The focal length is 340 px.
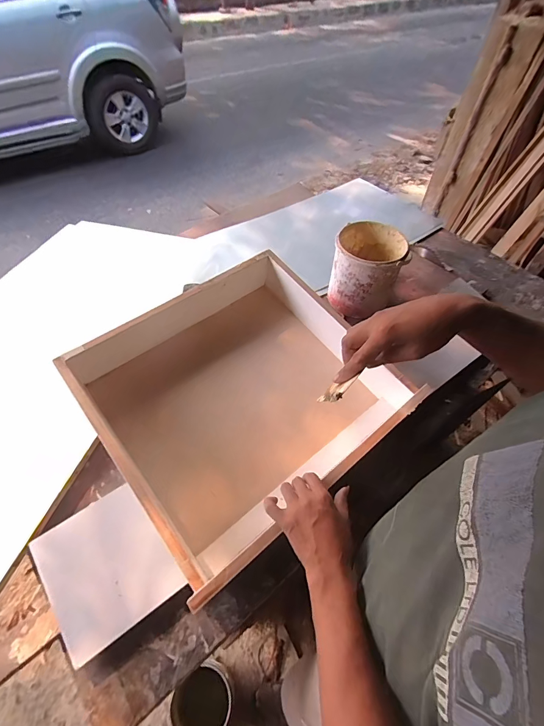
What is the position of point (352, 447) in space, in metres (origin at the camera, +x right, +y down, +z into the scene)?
(0.165, 0.174, 0.708)

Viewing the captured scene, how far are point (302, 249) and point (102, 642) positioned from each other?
116.6 cm

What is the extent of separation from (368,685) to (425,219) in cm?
140.3

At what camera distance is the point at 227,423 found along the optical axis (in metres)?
0.743

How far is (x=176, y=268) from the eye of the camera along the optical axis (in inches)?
47.40

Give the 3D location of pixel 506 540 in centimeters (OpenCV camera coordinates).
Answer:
(16.4, 12.5, 24.0)

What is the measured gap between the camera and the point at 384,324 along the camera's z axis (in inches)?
15.41

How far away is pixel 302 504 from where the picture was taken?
0.470 metres

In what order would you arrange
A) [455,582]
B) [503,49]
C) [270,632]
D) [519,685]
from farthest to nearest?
[503,49], [270,632], [455,582], [519,685]

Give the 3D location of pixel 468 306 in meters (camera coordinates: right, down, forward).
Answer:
(0.220, -0.063, 0.385)

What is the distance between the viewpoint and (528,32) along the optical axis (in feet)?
4.951

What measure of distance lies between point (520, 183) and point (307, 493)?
2.253m

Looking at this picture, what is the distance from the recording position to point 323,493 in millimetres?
482

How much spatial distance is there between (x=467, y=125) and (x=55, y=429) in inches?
92.95

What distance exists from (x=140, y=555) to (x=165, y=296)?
0.858 meters

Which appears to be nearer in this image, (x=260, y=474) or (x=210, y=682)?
(x=260, y=474)

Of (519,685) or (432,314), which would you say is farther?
(432,314)

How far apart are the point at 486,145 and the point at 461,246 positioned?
45.64 inches

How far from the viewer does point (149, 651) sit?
542mm

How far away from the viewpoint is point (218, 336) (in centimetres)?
78.7

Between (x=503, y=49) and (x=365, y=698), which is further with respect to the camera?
(x=503, y=49)

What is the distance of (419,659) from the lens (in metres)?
0.305

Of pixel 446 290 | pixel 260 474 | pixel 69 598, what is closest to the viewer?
pixel 69 598
